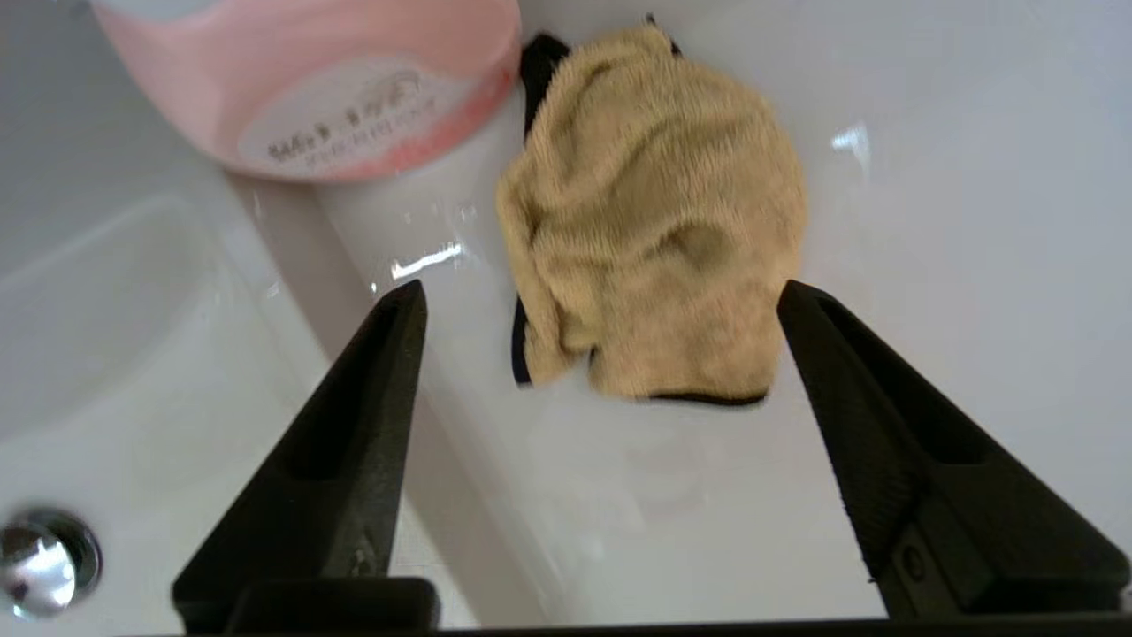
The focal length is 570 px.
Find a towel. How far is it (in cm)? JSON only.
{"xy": [634, 266], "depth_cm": 21.1}
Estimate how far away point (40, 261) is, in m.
0.22
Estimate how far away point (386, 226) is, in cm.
26.1
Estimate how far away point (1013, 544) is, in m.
0.06
